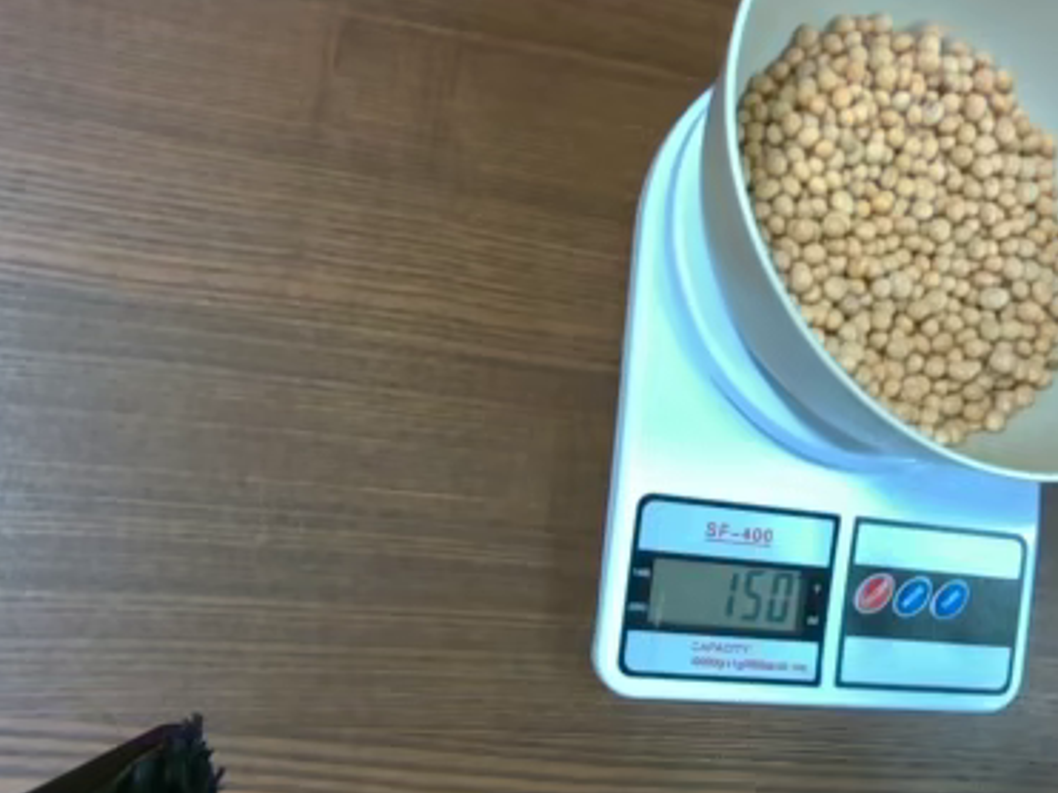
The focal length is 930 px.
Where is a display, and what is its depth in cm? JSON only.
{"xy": [711, 594], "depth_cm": 28.6}
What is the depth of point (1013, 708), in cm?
33.5
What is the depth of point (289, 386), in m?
0.27
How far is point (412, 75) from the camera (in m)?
0.29
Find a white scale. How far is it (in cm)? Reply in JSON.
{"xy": [814, 563], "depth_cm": 29.6}
